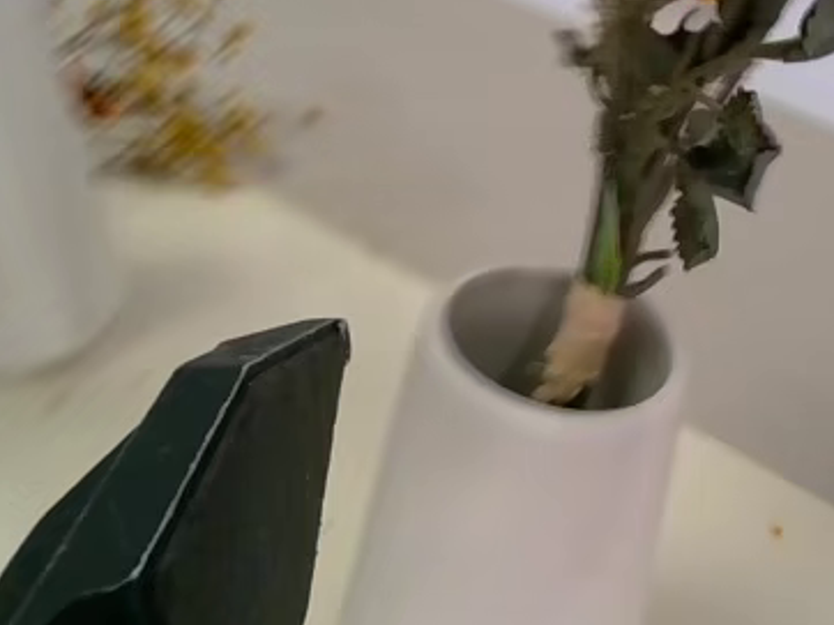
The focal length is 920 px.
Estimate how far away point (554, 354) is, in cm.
20.2
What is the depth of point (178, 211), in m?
0.443
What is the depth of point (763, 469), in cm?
37.1
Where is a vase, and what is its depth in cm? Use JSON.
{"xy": [498, 591], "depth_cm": 17.8}
